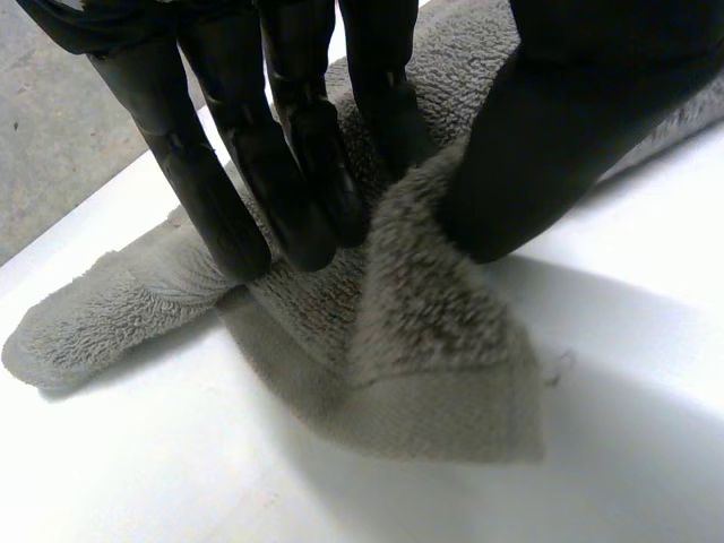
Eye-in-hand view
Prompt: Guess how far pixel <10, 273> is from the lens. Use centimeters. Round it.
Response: 46 cm

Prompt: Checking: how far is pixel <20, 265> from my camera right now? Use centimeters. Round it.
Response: 47 cm

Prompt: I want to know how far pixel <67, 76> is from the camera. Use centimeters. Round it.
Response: 50 cm

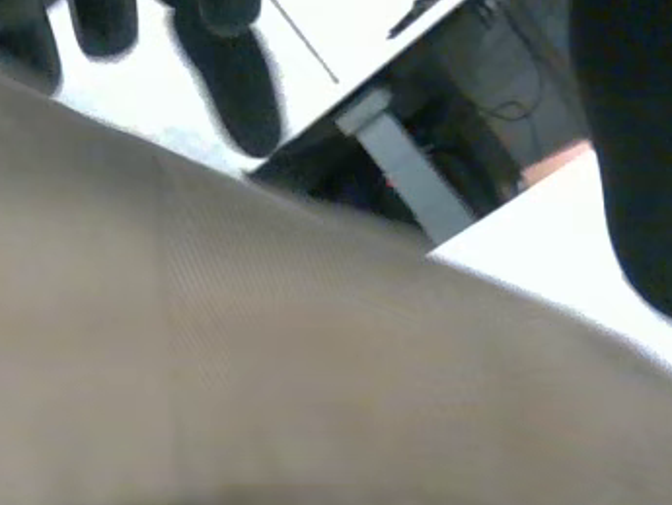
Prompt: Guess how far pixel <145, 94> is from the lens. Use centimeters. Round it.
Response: 148 cm

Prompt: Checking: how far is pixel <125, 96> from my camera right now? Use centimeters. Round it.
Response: 141 cm

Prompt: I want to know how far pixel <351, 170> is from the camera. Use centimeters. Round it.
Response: 183 cm

